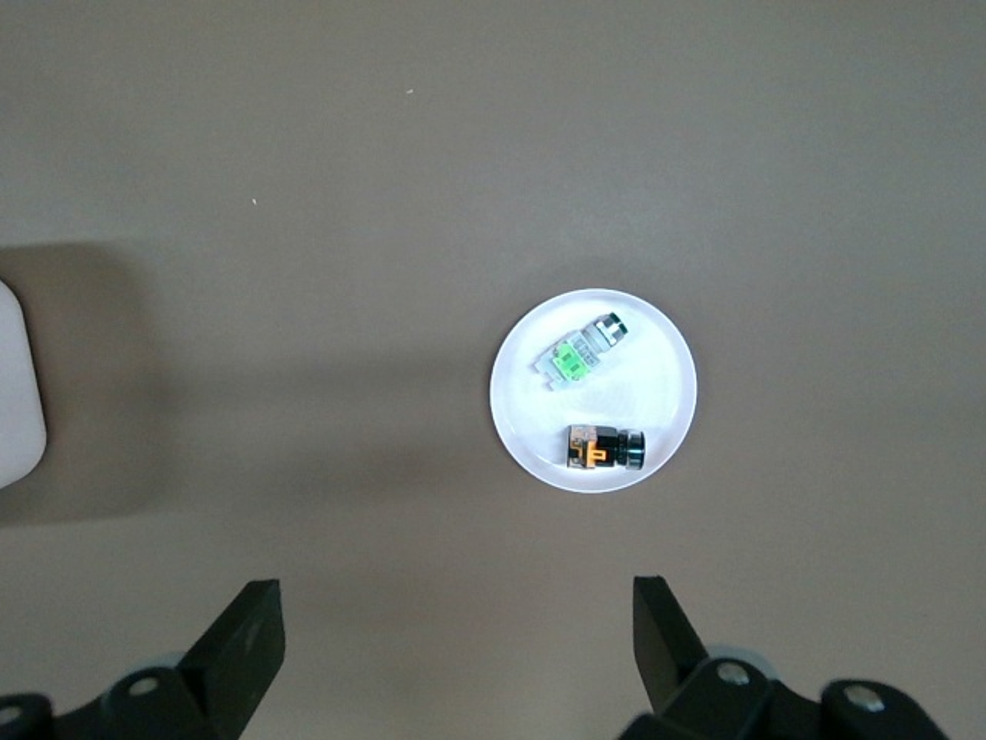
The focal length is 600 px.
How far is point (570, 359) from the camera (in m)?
0.512
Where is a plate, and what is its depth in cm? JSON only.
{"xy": [641, 389], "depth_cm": 54.2}
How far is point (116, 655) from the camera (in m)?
0.582
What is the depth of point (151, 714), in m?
0.096
